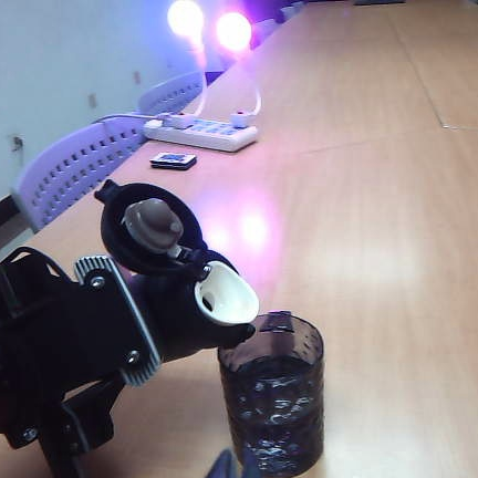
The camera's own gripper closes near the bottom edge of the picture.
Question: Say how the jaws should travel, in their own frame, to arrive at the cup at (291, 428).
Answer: 0.014 m right; 0.205 m down; 0.182 m forward

